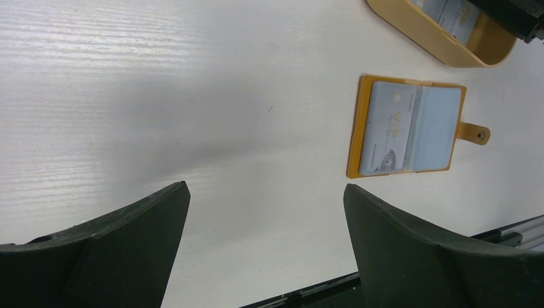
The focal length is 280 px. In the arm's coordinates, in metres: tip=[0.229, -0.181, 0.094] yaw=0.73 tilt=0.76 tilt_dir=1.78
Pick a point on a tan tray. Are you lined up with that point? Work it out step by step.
Tan tray: pixel (488, 48)
Where the gripper would land, going straight down: (225, 153)
Offset right in the picture ~ 0.290 m
Offset up in the picture ~ 0.093 m
Picture right, in the arm's axes = (cos(yaw), sin(yaw)) = (cos(0.73), sin(0.73)) = (0.745, 0.667)
Picture up, in the arm's axes = (-sin(yaw), cos(yaw)) = (-0.667, 0.745)
Move = offset right * picture right + offset up * picture up = 0.290 * (0.745, 0.667) + 0.093 * (-0.667, 0.745) = (0.154, 0.263) m
New position = tip + move = (0.229, -0.181) + (0.154, 0.263) = (0.383, 0.082) m
Distance to move = sqrt(0.154**2 + 0.263**2) = 0.305 m
Lined up (within 0.02 m)? 0.305 >= 0.02, so no
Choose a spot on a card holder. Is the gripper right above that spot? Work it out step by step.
Card holder: pixel (408, 126)
Where the gripper would land, going straight down: (225, 153)
Offset right in the picture ~ 0.196 m
Offset up in the picture ~ 0.012 m
Picture right, in the arm's axes = (cos(yaw), sin(yaw)) = (cos(0.73), sin(0.73)) = (0.745, 0.667)
Picture up, in the arm's axes = (-sin(yaw), cos(yaw)) = (-0.667, 0.745)
Move = offset right * picture right + offset up * picture up = 0.196 * (0.745, 0.667) + 0.012 * (-0.667, 0.745) = (0.138, 0.140) m
New position = tip + move = (0.229, -0.181) + (0.138, 0.140) = (0.367, -0.041) m
Distance to move = sqrt(0.138**2 + 0.140**2) = 0.197 m
Lined up (within 0.02 m)? 0.197 >= 0.02, so no
